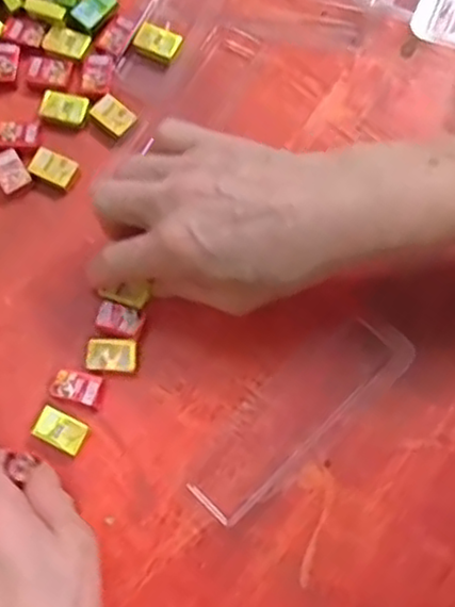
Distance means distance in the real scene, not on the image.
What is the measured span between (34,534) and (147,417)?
94 mm

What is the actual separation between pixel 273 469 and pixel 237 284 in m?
0.099

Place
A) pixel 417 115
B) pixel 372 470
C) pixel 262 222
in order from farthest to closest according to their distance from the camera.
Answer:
pixel 417 115, pixel 372 470, pixel 262 222

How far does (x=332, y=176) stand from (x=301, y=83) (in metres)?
0.128

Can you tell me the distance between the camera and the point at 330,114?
426mm

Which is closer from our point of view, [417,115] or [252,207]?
[252,207]

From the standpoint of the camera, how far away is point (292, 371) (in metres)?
0.375

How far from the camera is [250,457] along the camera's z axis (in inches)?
14.23

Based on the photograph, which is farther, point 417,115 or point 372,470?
point 417,115

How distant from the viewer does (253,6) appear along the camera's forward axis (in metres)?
0.447

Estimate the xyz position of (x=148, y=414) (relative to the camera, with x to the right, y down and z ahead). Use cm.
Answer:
(-4.1, 5.8, 37.0)

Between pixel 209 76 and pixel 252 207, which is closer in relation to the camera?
pixel 252 207

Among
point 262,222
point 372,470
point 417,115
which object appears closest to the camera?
point 262,222

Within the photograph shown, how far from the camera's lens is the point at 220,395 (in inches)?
14.64

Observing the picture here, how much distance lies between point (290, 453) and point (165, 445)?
0.210 ft

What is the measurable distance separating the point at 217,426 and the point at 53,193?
0.162 m

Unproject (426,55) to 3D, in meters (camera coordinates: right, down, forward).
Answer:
(0.117, -0.145, 0.434)

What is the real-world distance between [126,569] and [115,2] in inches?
12.61

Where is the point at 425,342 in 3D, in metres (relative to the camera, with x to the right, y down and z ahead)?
(0.103, 0.020, 0.373)

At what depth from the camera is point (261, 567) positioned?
342 millimetres

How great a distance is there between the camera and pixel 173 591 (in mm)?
339

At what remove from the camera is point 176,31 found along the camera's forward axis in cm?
43.8

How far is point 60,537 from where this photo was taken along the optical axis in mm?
298
